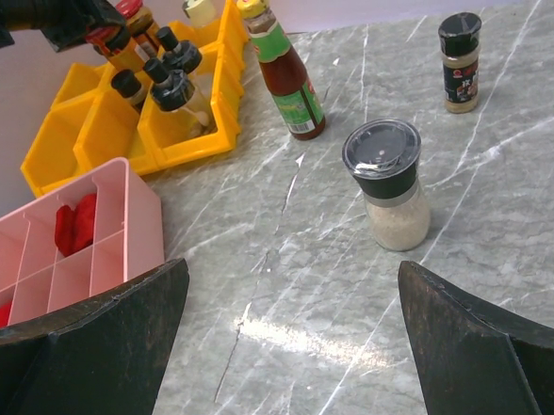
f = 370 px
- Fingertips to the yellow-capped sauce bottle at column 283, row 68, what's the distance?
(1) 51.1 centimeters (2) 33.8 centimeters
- 2
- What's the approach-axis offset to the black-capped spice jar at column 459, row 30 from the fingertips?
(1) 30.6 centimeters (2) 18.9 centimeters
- 1
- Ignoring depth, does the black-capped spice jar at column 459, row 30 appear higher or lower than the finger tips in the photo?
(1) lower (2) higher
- 2
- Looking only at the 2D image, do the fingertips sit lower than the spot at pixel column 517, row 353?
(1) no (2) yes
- 1
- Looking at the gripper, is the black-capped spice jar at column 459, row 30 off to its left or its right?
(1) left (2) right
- 2
